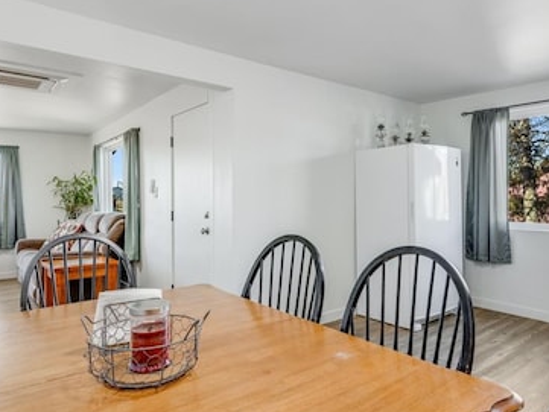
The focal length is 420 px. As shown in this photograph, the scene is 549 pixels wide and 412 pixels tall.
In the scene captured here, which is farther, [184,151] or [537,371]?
[184,151]

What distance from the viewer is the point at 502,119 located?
3.98m

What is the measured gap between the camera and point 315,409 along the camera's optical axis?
89 cm

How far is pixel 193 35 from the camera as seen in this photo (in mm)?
2867

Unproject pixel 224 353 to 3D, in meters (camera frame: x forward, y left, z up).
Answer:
(1.21, 0.14, -0.41)

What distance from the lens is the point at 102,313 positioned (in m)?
1.30

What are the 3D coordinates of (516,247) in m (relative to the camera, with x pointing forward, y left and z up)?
(4.01, -2.37, -0.40)

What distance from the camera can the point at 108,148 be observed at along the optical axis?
21.4 ft

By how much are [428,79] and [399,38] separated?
1.14m

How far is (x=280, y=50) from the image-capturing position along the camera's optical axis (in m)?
3.13

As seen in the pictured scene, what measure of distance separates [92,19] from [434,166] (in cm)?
291

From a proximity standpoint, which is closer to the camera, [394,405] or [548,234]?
[394,405]

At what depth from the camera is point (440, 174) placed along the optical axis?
12.5 feet

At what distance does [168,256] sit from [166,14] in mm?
2592

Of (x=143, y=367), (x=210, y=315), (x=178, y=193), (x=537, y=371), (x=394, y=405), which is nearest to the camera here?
(x=394, y=405)

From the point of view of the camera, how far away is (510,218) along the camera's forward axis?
407 centimetres

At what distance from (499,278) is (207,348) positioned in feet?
12.5

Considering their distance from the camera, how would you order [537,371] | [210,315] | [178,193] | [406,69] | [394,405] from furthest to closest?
[178,193] > [406,69] > [537,371] > [210,315] > [394,405]

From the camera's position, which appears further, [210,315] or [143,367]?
[210,315]

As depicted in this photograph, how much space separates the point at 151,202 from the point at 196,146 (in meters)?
1.35

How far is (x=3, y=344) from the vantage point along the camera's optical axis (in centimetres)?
129

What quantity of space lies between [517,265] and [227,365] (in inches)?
150

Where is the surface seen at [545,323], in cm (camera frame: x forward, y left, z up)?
(372, -246, -106)
